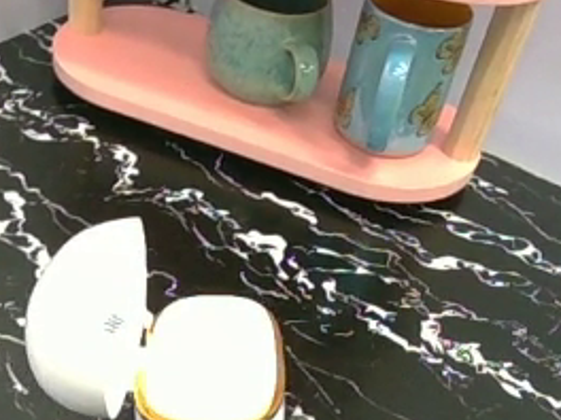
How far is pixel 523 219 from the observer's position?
2.381 ft

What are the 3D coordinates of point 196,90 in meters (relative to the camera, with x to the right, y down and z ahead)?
(-0.074, -0.101, 0.732)

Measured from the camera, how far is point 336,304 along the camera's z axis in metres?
0.596

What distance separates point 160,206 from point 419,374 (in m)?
0.238

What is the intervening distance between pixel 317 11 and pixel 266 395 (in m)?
0.612

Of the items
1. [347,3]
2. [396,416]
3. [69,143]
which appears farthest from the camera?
[347,3]

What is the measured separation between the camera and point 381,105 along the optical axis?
64.8cm

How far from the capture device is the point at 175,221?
639mm

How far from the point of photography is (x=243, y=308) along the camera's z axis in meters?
0.136

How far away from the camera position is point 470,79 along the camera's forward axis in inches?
27.08

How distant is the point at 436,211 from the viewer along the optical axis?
711 mm

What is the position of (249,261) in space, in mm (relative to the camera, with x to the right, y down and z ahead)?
(-23, 39, 616)

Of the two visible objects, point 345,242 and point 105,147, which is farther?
point 105,147

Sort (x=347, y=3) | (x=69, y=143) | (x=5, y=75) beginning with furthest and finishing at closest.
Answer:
1. (x=347, y=3)
2. (x=5, y=75)
3. (x=69, y=143)

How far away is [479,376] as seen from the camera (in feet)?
1.855

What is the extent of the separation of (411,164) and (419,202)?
34 millimetres

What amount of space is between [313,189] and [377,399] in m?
0.226

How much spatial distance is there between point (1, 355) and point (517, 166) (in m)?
0.502

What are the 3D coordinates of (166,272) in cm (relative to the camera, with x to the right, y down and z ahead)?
(-8.2, 4.5, 59.0)

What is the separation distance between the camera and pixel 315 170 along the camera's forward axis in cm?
68.2

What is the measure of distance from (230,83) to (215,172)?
0.082 m

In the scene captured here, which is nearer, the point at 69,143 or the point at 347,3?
the point at 69,143
